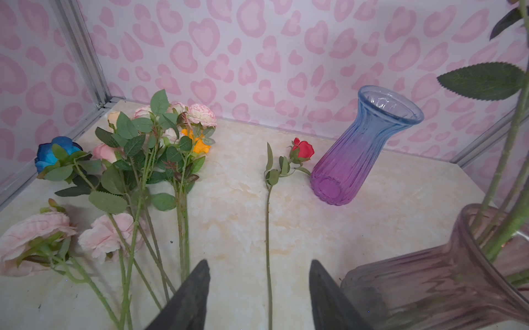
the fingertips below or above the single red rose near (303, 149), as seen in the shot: below
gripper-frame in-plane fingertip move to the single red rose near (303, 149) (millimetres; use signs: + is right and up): 119, -86
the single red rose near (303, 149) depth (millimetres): 460
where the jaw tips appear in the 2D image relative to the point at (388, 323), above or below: above
